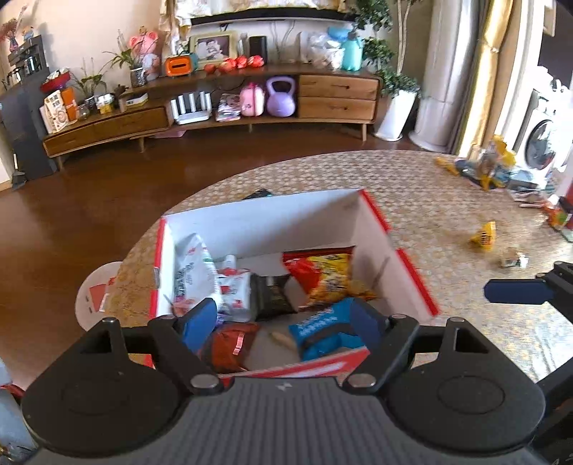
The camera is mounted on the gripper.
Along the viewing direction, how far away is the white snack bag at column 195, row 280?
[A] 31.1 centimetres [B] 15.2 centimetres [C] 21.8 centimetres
[A] 31.1 centimetres
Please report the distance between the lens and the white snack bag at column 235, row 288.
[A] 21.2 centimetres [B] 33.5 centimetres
[B] 33.5 centimetres
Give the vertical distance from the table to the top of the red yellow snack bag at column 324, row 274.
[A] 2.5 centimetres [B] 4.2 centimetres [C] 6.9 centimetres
[C] 6.9 centimetres
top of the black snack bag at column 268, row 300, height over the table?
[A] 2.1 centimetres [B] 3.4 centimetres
[B] 3.4 centimetres
